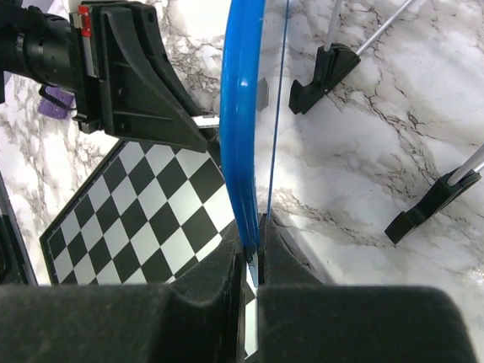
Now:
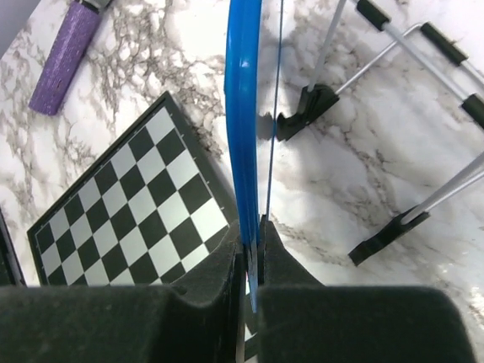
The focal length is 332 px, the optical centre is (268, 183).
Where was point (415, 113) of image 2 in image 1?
[450, 65]
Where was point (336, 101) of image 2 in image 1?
[356, 63]
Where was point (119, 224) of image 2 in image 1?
[129, 221]
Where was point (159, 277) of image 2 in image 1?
[173, 274]
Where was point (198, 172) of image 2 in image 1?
[209, 157]
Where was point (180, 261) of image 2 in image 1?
[195, 255]
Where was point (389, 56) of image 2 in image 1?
[414, 6]
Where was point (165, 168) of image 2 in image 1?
[174, 156]
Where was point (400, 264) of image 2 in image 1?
[448, 239]
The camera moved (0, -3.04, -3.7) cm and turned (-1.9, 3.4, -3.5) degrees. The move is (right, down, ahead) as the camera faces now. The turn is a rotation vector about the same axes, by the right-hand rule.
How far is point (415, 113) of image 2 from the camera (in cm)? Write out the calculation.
Same point in image 1: (450, 65)
Lens distortion: small
Without the rotation = (450, 65) rotated by (1.9, -3.4, 3.5) degrees = (434, 67)
Shift in y = 67 - 113 = -46 px
Pixels from centre = 67 - 183 = -116 px
Depth = (focal length * move down - pixels from centre * move ahead) / shift = (332 * (-3.04) - (-116) * (-3.7)) / (-46) = (-1009.28 - 429.2) / (-46) = -1438.48 / (-46) = 31.3 cm
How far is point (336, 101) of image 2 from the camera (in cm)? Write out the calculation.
Same point in image 1: (356, 63)
Lens distortion: small
Without the rotation = (356, 63) rotated by (1.9, -3.4, 3.5) degrees = (344, 57)
Shift in y = 57 - 101 = -44 px
Pixels from centre = 57 - 183 = -126 px
Depth = (focal length * move down - pixels from centre * move ahead) / shift = (332 * (-3.04) - (-126) * (-3.7)) / (-44) = (-1009.28 - 466.2) / (-44) = -1475.48 / (-44) = 33.5 cm
